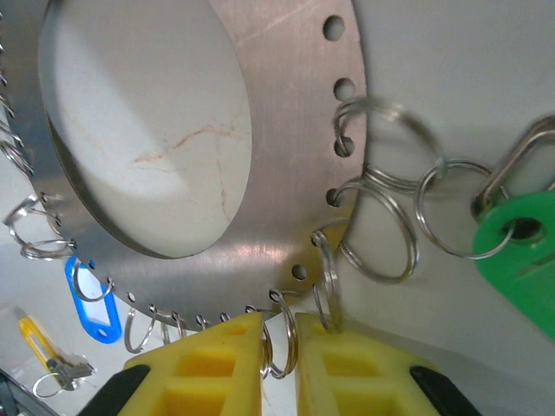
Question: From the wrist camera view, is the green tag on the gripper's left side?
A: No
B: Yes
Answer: A: No

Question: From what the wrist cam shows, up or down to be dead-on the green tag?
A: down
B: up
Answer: B: up

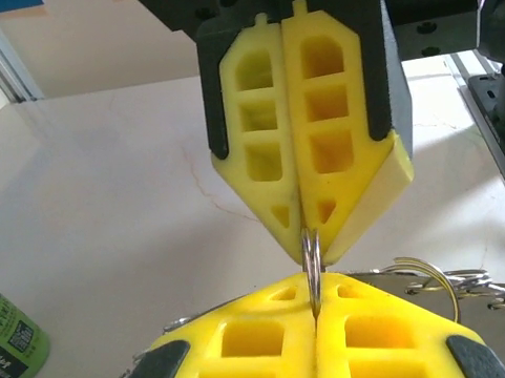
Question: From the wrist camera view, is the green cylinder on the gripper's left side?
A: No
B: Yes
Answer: B: Yes

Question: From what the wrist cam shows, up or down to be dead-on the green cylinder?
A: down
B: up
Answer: A: down

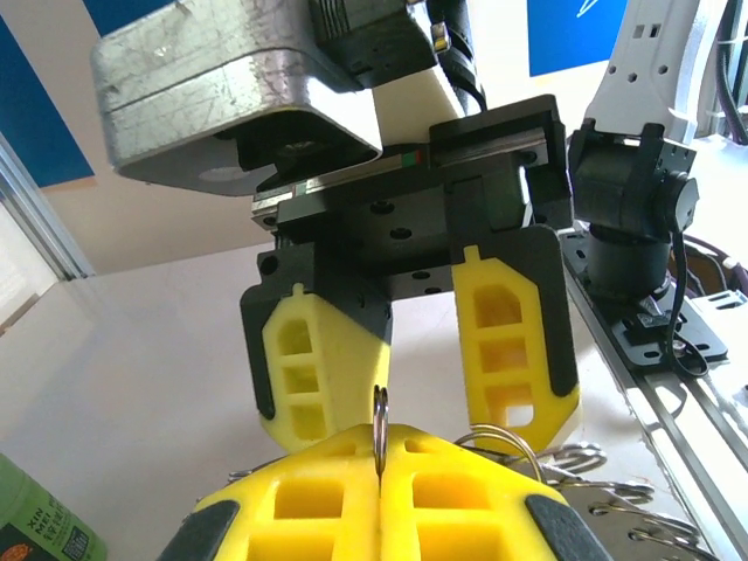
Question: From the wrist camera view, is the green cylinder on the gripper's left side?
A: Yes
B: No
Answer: A: Yes

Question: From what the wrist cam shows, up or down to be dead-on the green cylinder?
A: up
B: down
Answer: B: down

